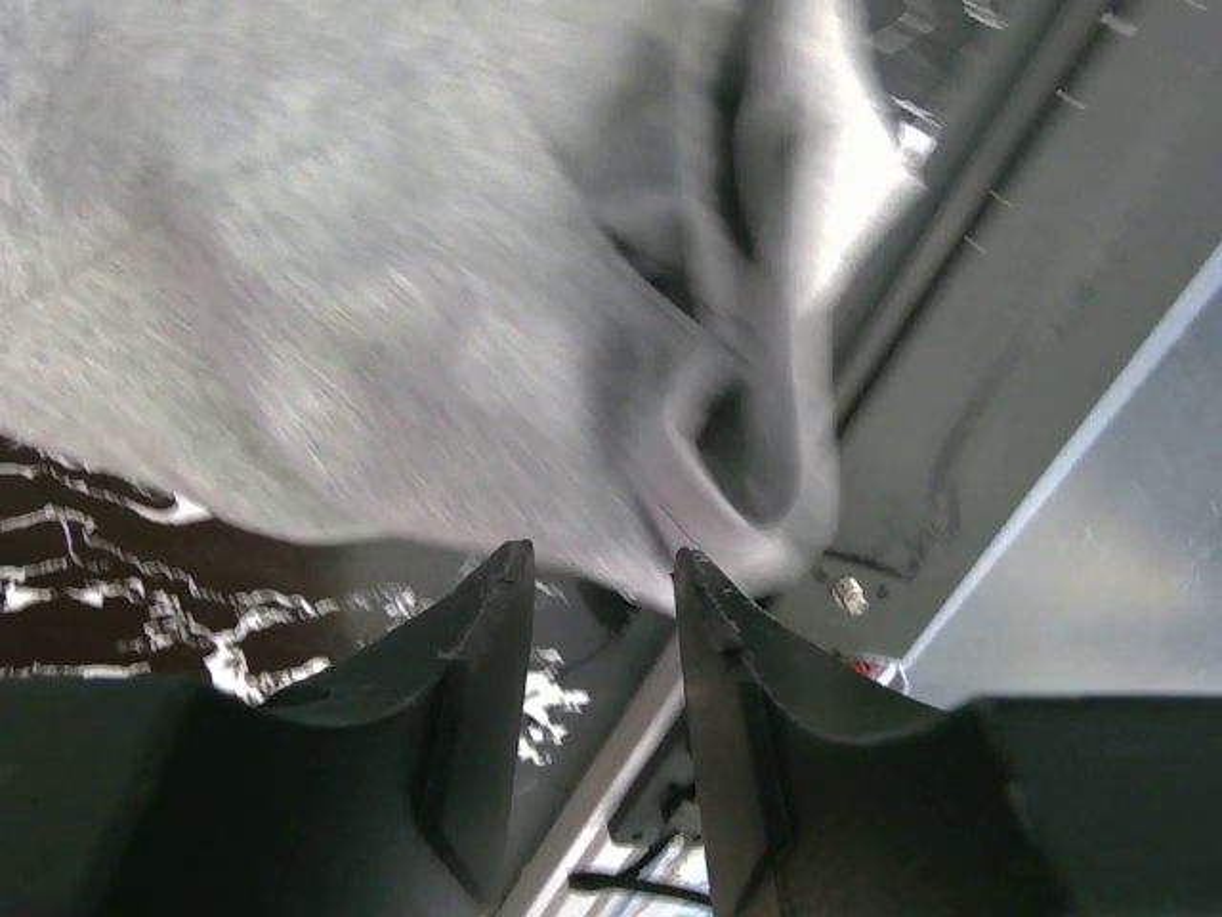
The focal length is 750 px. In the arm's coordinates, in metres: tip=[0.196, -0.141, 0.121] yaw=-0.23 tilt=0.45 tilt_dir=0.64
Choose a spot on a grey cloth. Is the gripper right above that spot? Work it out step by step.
Grey cloth: pixel (340, 258)
Where the gripper would land: (552, 451)
Gap right in the image ≈ -0.045 m
Gap up in the image ≈ 0.040 m
Image right, in the arm's axes = (cos(yaw), sin(yaw)) = (cos(-0.23), sin(-0.23)) = (0.974, -0.228)
Image up, in the arm's axes = (-sin(yaw), cos(yaw)) = (0.228, 0.974)
Move = gap right × image right + gap up × image up = -0.045 × (0.974, -0.228) + 0.040 × (0.228, 0.974) = (-0.035, 0.049) m
New position = tip + move = (0.196, -0.141) + (-0.035, 0.049) = (0.161, -0.092) m
Distance to move = √((-0.035)² + 0.049²) = 0.060 m
Lined up (within 0.02 m)? 0.060 ≥ 0.02, so no
